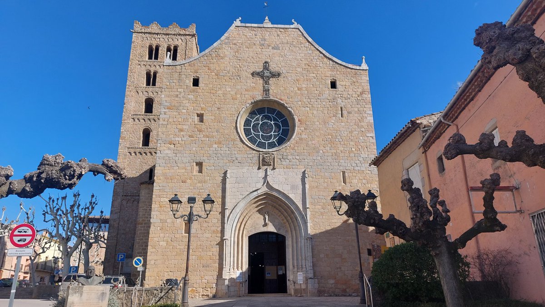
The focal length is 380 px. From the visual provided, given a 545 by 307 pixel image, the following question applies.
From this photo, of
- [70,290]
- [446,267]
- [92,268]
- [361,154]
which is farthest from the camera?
[361,154]

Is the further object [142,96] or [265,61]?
[142,96]

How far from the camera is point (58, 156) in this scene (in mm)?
12125

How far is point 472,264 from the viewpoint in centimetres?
998

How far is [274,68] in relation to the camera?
1891 cm

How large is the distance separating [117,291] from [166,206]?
598cm

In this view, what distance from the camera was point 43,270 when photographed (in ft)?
159

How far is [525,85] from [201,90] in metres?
13.8

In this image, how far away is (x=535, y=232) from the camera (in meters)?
7.38

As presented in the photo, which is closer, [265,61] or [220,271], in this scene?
[220,271]

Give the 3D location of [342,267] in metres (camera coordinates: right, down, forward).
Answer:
(2.91, 4.75, 15.77)

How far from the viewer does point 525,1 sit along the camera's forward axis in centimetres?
714

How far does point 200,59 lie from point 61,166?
9165 millimetres

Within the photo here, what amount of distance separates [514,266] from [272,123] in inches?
478

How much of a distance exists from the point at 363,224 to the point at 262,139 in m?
10.9

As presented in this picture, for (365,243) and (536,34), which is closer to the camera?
(536,34)

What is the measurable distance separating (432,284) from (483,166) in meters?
3.24

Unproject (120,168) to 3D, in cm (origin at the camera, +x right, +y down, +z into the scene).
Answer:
(-554, 54, 1375)

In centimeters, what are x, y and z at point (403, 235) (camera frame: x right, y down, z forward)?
(257, 160, 736)

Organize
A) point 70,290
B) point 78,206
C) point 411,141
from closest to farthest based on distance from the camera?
1. point 70,290
2. point 411,141
3. point 78,206

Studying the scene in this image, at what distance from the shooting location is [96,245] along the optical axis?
172 feet

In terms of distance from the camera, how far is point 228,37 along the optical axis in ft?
63.6

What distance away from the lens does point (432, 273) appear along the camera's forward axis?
8.42 meters
